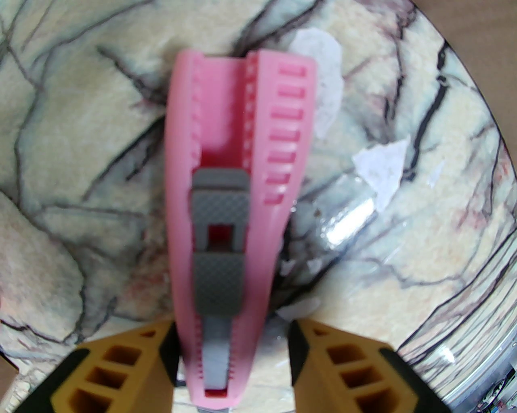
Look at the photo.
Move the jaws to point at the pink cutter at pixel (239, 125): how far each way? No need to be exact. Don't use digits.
zero inches to the right / three inches up

